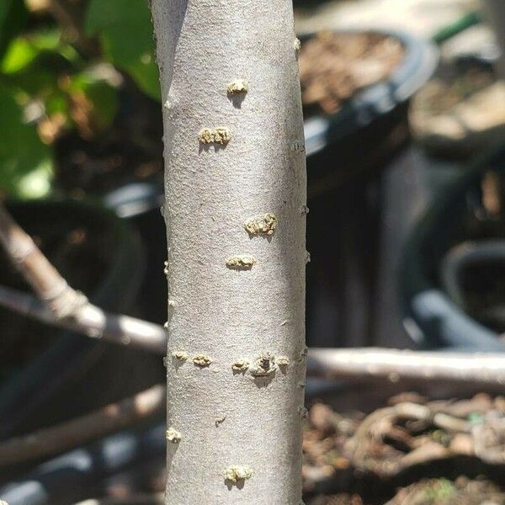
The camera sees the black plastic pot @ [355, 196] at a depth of 43 inches.
